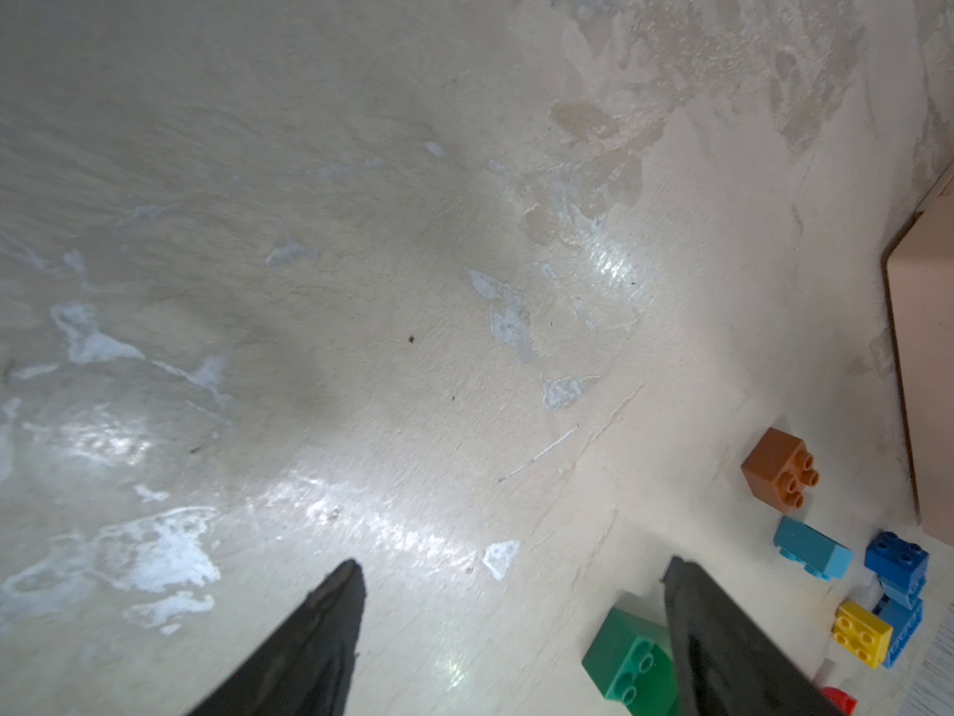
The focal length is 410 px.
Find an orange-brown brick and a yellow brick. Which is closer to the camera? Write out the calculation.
Orange-brown brick: pixel (780, 473), depth ≈ 22.1 cm
Yellow brick: pixel (861, 631), depth ≈ 33.7 cm
Depths: 22.1 < 33.7
Closer: orange-brown brick
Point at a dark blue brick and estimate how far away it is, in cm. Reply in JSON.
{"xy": [896, 557], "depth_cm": 34.1}
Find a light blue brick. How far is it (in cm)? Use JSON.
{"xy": [812, 557], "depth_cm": 25.2}
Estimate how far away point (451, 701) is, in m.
0.167
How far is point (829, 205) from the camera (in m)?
0.222
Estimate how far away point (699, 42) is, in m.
0.158
